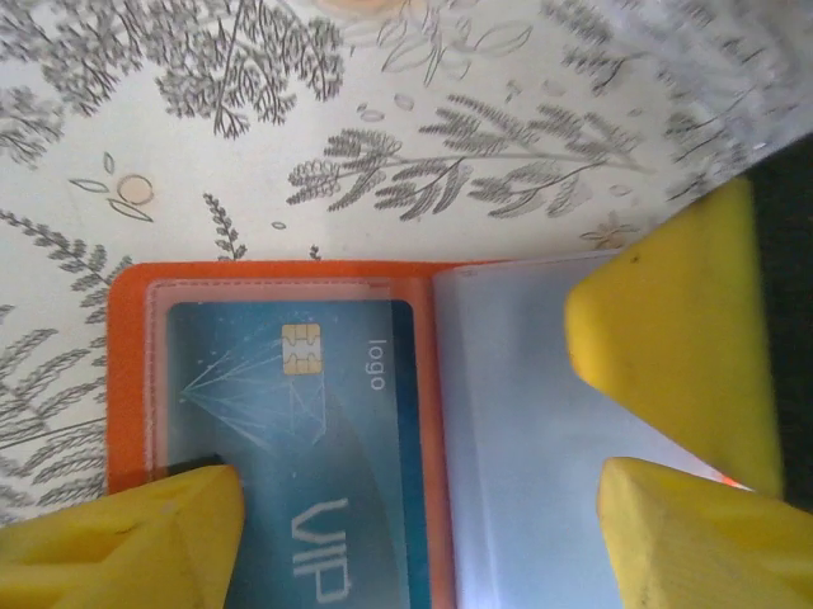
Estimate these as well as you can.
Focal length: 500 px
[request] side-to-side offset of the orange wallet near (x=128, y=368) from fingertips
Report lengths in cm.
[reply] 5.9cm to the left
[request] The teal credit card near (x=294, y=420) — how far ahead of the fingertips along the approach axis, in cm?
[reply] 1.1cm
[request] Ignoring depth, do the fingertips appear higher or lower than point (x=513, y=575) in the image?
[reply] Higher
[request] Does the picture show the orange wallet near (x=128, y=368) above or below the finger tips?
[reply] Above
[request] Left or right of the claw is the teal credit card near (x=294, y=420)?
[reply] Left
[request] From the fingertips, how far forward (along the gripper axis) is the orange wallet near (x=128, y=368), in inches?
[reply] 0.6in
